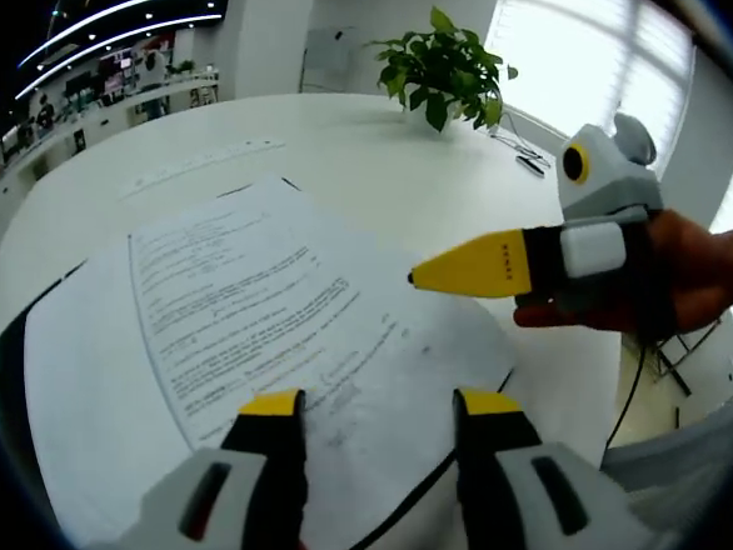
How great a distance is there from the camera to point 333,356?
0.482 ft

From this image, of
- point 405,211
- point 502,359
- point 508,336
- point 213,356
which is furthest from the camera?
point 405,211

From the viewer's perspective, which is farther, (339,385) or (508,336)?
(508,336)

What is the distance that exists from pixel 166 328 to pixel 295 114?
0.624 m

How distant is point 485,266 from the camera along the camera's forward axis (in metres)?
0.103

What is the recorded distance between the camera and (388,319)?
17.2 centimetres

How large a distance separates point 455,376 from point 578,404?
0.427 feet

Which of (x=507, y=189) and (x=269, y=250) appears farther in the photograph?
(x=507, y=189)

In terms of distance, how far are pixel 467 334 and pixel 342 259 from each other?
0.362 feet

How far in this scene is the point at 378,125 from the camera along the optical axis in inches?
23.09

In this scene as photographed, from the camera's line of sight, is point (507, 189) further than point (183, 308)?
Yes

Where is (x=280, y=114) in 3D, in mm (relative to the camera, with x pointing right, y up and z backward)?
(-226, 412, -563)

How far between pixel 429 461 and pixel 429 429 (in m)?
0.019

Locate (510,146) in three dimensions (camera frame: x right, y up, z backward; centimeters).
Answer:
(57.6, 51.7, -85.3)

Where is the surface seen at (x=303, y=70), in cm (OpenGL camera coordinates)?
(-85.2, 261.4, -256.4)

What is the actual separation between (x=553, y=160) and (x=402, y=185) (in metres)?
1.271

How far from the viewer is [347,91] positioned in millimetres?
2476

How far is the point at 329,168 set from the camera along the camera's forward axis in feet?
1.137

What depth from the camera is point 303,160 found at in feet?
1.161

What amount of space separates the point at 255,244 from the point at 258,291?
5.2 centimetres

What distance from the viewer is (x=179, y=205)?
23.7 cm

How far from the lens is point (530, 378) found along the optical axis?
0.536ft

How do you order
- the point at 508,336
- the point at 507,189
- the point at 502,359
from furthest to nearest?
the point at 507,189
the point at 508,336
the point at 502,359
